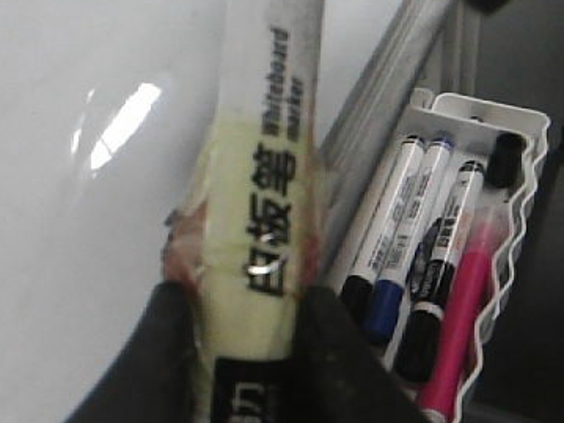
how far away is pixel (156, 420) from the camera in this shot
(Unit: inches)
Close to 3.1 in.
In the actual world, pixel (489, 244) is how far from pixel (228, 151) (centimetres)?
32.5 cm or so.
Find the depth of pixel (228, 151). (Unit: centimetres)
Roughly 9.8 cm from the viewpoint.
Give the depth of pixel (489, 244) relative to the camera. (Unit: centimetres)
The depth is 40.2 cm.
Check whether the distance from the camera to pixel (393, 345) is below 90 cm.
Yes.
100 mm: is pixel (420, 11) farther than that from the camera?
Yes.
